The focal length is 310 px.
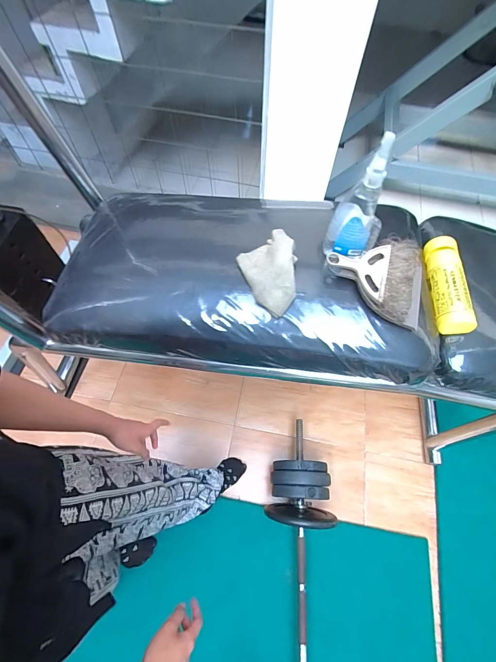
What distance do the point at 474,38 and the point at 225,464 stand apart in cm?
215.7

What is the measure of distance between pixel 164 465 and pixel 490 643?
3.583 ft

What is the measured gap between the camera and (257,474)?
1.095m

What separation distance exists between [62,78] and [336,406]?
1913 mm

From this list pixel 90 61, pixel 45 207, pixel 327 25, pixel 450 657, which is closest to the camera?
pixel 327 25

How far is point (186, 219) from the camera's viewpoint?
835mm

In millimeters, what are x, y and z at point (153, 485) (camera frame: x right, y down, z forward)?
(-206, 336, 668)

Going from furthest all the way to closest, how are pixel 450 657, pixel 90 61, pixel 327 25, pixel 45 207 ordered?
1. pixel 45 207
2. pixel 90 61
3. pixel 450 657
4. pixel 327 25

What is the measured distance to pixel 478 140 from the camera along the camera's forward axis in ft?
5.874

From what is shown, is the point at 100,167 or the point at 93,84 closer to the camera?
the point at 93,84

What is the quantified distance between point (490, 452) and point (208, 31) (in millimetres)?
1775

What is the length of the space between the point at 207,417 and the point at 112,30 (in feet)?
5.146

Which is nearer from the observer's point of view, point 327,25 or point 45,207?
point 327,25

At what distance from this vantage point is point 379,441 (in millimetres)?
1157

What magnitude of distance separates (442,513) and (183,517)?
0.877 meters

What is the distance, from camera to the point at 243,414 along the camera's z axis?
1192 mm

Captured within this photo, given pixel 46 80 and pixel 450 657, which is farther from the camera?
pixel 46 80

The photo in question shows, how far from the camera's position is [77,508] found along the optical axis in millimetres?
452

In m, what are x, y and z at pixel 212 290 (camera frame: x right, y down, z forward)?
(-0.090, -0.102, 0.781)

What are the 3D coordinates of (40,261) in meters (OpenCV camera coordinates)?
(-0.589, -0.198, 0.870)

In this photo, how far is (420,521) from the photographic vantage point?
3.372 ft

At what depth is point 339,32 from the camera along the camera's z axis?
0.785 m

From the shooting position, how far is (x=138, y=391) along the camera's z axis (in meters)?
1.219
